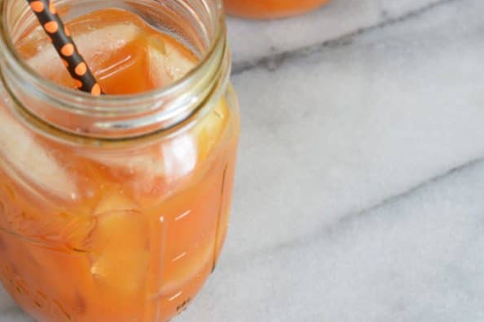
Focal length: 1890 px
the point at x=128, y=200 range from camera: 56.6 centimetres
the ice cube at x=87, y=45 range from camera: 59.8 centimetres
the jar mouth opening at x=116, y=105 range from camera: 54.3 centimetres
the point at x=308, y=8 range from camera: 71.9 centimetres
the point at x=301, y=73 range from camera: 70.3 centimetres
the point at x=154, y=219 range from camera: 57.2 centimetres
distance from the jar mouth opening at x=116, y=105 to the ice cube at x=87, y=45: 5.9 centimetres
